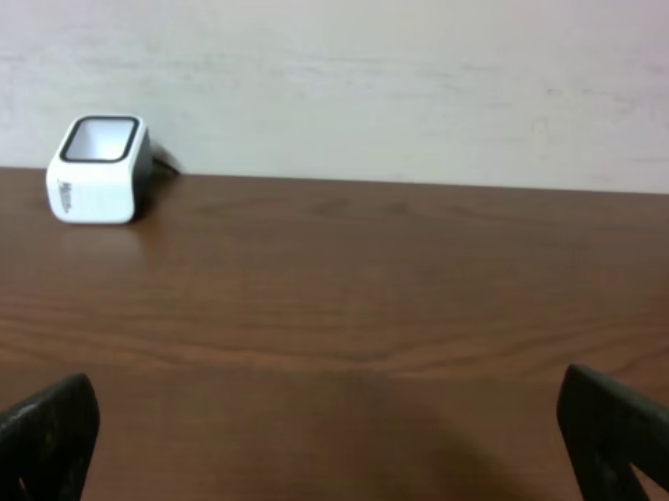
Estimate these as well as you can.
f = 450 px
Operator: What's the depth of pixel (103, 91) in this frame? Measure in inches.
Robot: 21.7
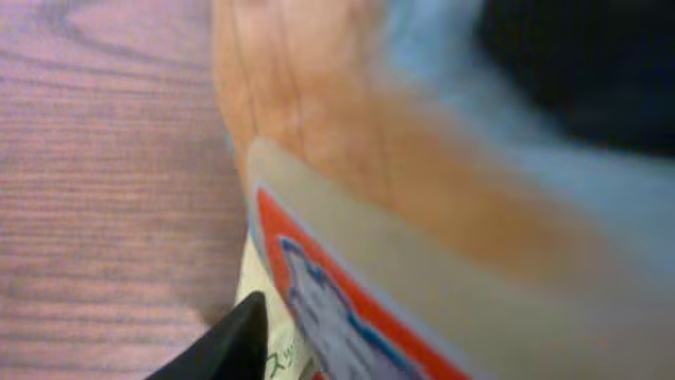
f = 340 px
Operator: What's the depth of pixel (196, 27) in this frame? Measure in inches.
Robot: 9.4
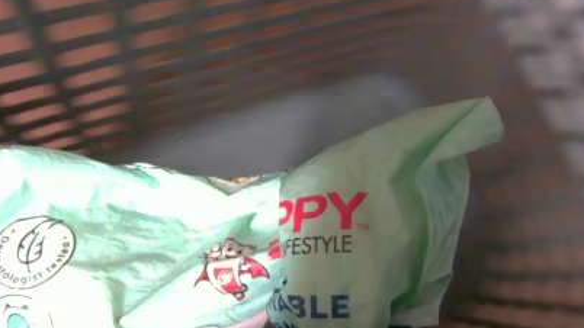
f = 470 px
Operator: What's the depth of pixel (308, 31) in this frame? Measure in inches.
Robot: 12.4
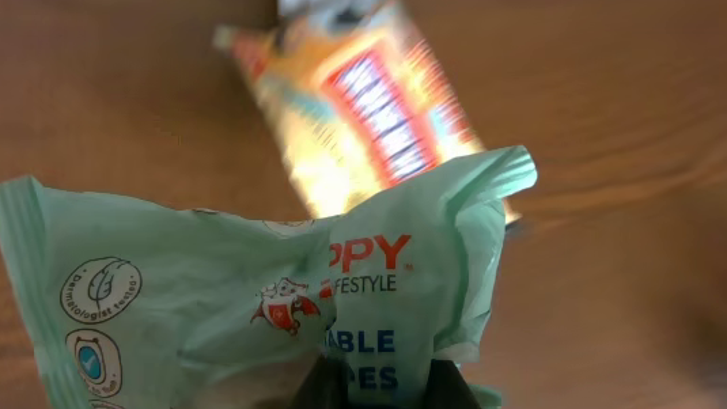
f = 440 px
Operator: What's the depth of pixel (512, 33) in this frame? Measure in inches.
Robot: 15.0
